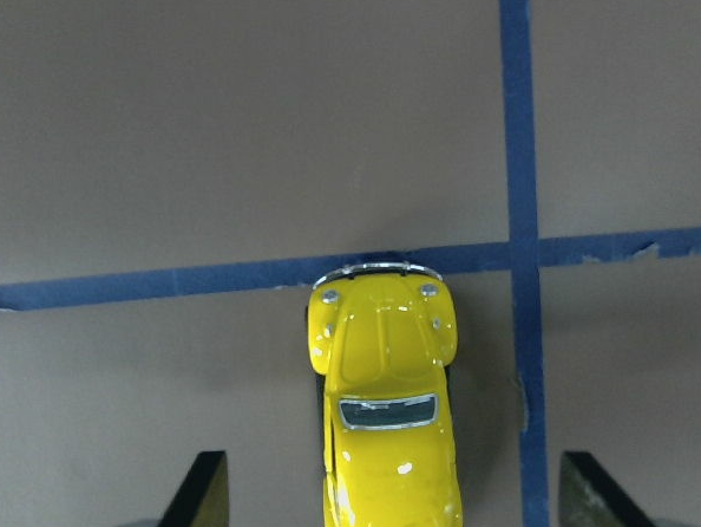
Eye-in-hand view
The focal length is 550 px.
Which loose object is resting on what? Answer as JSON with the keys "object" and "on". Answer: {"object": "yellow toy car", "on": "grey surface"}
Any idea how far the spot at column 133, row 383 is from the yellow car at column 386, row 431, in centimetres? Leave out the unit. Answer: 9.5
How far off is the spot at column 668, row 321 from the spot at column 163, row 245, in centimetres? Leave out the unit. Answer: 18.0
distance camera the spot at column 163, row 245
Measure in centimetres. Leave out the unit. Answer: 18.9
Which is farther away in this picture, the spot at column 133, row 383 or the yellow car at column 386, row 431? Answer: spot at column 133, row 383
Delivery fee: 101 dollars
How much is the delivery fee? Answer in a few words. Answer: 101 dollars
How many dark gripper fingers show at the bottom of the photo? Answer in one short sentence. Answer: There are two dark gripper fingers.
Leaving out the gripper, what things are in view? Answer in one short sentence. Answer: A yellow toy car and strips of blue tape are on a grey surface.
